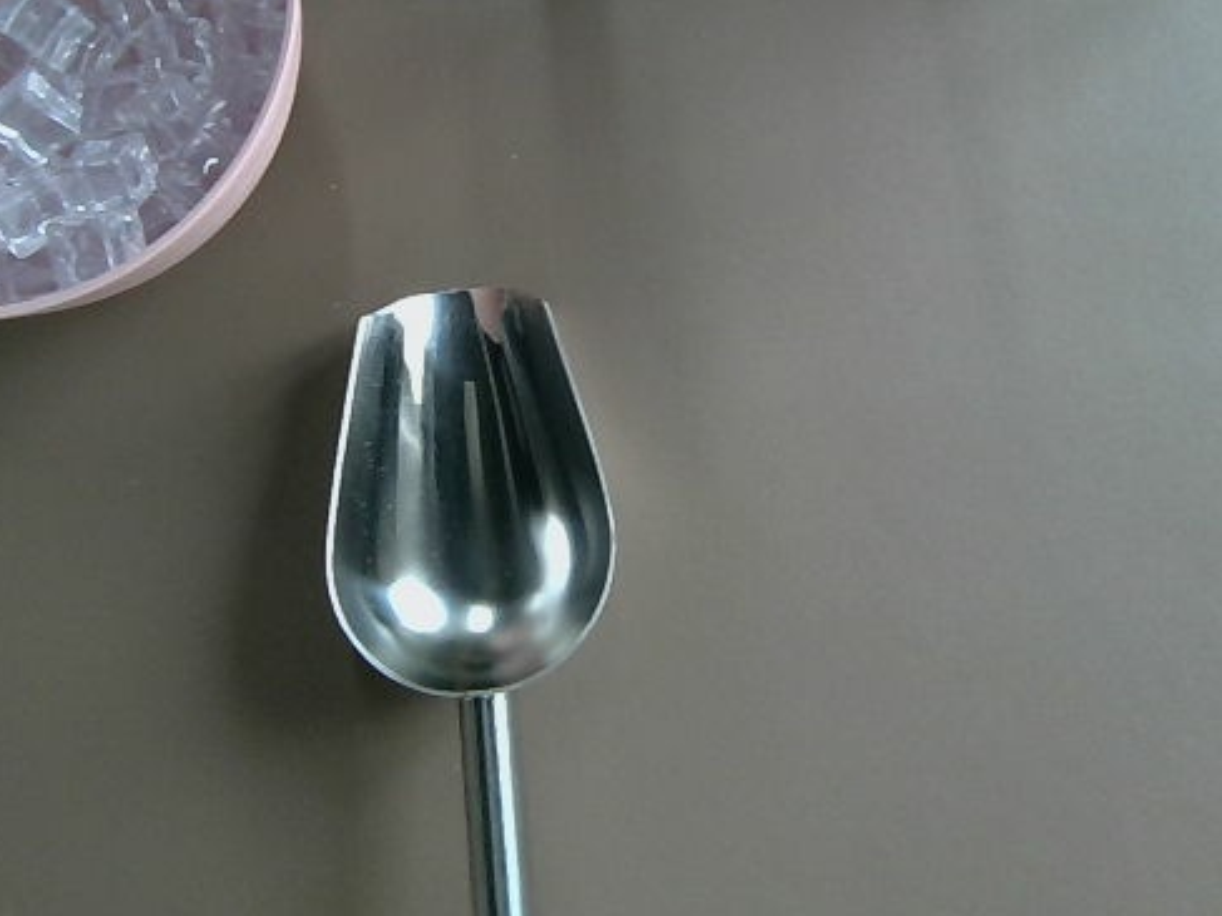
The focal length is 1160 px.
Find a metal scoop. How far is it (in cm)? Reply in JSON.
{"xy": [470, 525], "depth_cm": 41.4}
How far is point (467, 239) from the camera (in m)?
0.455
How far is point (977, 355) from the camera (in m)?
0.442
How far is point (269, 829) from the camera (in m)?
0.421
